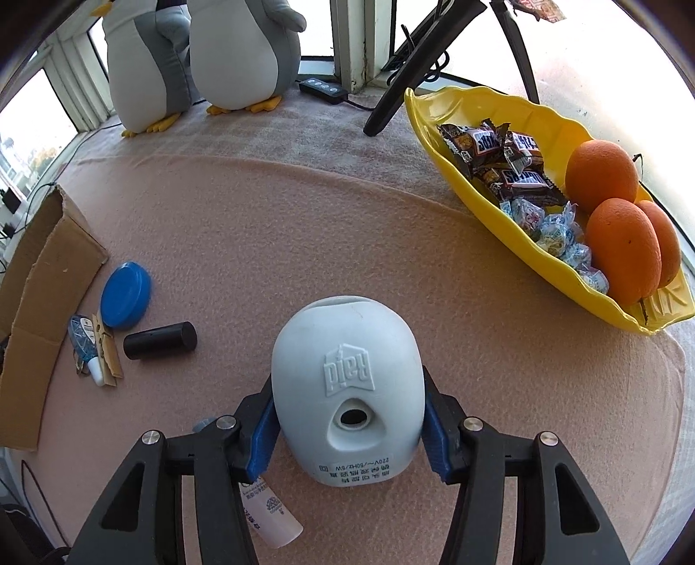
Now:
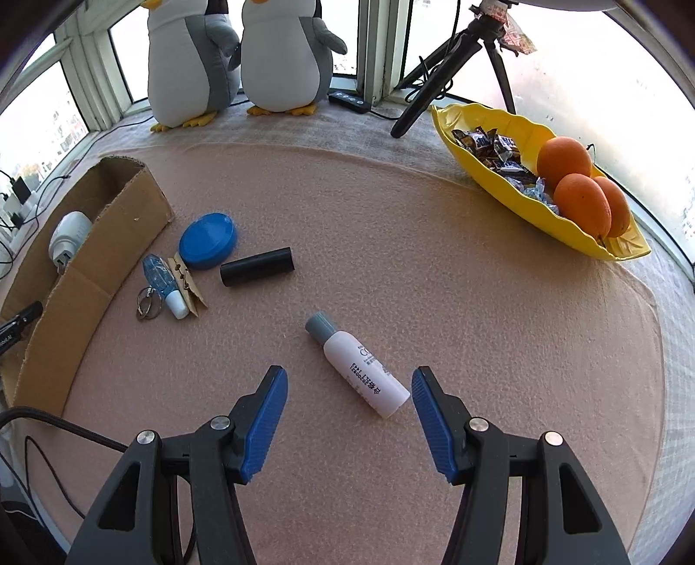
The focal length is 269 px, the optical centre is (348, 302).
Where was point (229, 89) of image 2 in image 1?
[188, 87]
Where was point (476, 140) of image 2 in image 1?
[478, 140]
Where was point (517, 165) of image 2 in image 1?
[538, 178]
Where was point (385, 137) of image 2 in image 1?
[354, 136]
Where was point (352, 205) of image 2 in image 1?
[277, 250]
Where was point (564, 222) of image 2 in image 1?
[598, 299]
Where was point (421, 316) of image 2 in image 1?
hidden
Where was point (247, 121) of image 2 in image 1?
[204, 122]
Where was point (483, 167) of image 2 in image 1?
[475, 194]
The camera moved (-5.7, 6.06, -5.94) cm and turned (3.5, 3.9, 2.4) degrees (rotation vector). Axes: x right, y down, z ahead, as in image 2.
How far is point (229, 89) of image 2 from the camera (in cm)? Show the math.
Match in image 1: (188, 87)
Lens distortion: too large to triangulate
Depth by eye: about 28.0 cm
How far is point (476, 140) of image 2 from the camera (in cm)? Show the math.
Match in image 1: (478, 140)
Lens distortion: too large to triangulate
Depth by eye: about 21.5 cm
